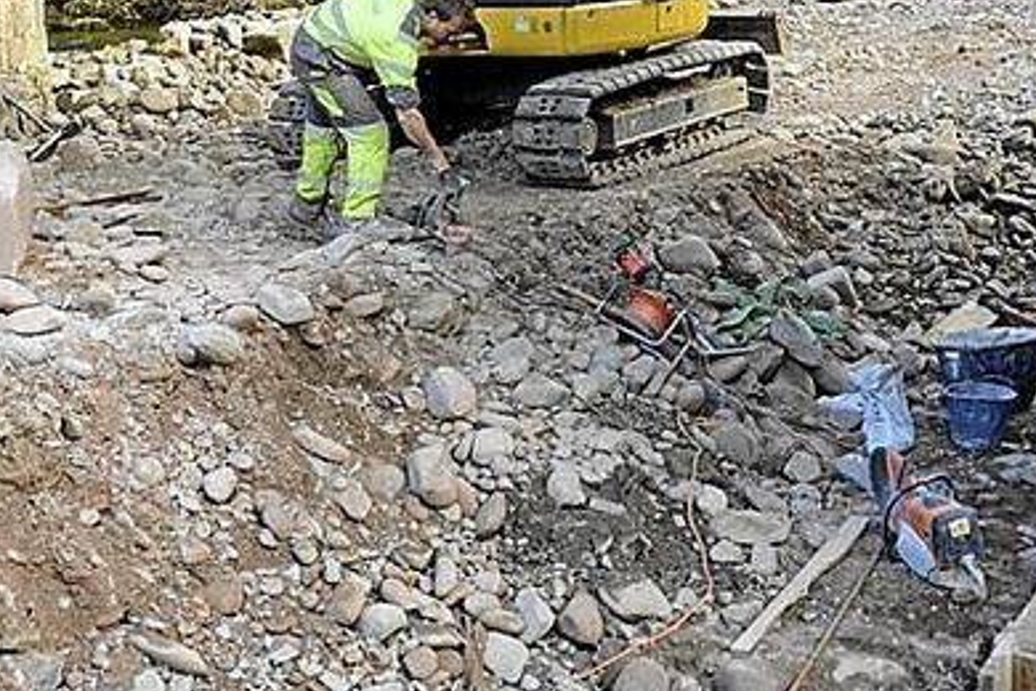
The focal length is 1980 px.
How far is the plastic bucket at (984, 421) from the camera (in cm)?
738.3
